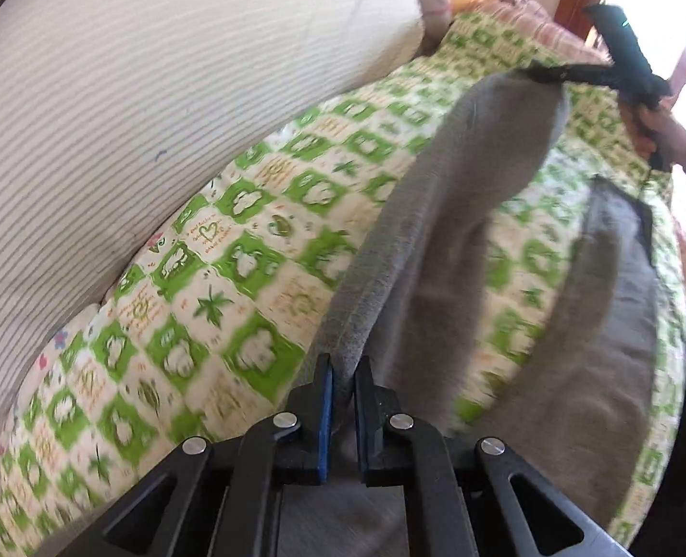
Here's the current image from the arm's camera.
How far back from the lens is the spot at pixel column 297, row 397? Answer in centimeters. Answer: about 9 cm
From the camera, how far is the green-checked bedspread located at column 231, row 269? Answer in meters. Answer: about 0.19 m
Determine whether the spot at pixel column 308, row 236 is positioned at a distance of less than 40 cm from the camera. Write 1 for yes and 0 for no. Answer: 1
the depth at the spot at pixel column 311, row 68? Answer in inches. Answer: about 12 in
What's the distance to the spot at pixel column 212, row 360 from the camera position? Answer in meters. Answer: about 0.17 m
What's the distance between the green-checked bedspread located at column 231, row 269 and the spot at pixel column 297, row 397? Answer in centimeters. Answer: about 12 cm
